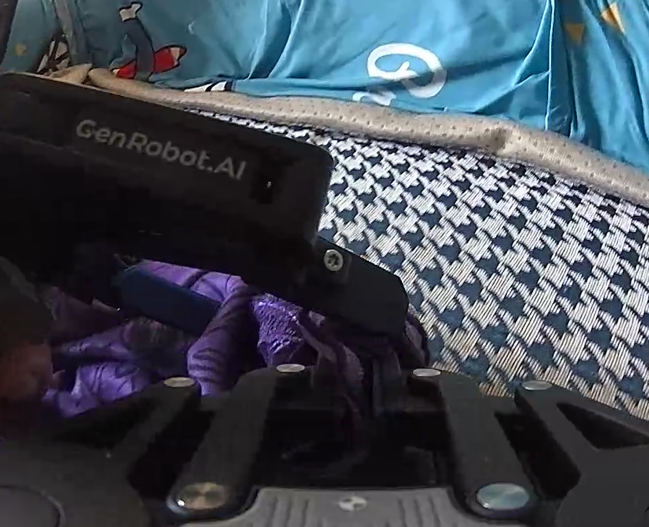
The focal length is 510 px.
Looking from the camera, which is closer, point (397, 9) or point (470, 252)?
point (470, 252)

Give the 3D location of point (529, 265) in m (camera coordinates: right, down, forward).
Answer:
(0.115, 0.002, 0.272)

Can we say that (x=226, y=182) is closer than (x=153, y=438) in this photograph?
No

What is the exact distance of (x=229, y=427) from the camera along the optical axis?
0.250 feet

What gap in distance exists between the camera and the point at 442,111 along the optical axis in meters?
0.38

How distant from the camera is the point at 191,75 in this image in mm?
552

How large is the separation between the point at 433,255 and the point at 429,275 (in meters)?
0.02

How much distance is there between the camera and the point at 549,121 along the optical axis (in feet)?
1.08

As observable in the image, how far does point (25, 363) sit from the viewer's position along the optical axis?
123mm

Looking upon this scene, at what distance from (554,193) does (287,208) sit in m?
0.28

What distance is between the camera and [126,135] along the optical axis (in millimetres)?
94

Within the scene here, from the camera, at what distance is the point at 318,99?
43.1 cm

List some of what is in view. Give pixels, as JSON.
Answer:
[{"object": "purple cloth", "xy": [225, 318]}]

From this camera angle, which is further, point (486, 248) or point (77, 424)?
point (486, 248)

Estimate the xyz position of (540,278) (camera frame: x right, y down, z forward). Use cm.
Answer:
(11.8, 0.9, 26.3)

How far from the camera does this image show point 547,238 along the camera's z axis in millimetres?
285

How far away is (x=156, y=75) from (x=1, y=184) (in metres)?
0.55

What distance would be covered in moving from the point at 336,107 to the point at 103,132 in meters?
0.34
